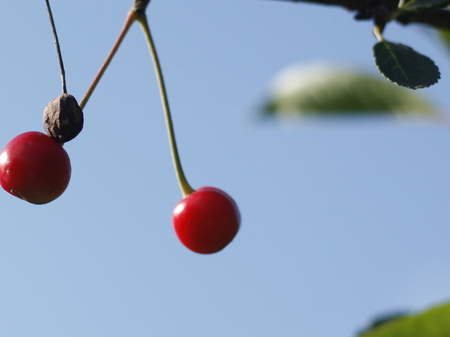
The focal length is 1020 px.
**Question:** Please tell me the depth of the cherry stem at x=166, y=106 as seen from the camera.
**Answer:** I'd say 21.9 centimetres.

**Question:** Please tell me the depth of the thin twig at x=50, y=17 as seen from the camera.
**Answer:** I'd say 20.3 centimetres.

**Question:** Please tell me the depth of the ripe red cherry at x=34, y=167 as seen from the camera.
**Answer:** I'd say 20.9 centimetres.

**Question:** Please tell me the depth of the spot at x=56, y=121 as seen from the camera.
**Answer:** I'd say 20.5 centimetres.

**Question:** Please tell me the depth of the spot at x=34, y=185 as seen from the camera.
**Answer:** I'd say 21.0 centimetres.

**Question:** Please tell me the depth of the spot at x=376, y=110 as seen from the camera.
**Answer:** I'd say 34.0 centimetres.

